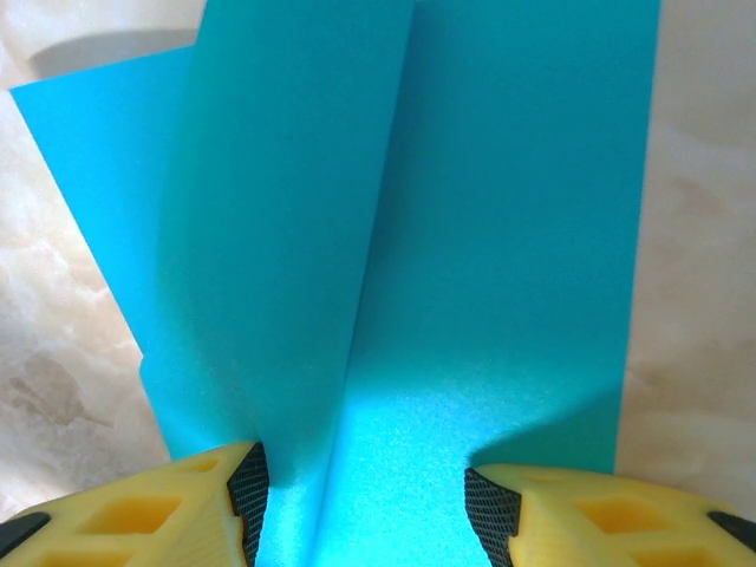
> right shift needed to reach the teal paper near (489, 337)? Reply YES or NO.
YES
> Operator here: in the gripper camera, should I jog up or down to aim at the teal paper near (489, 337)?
Up
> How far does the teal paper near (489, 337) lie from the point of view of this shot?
69 mm
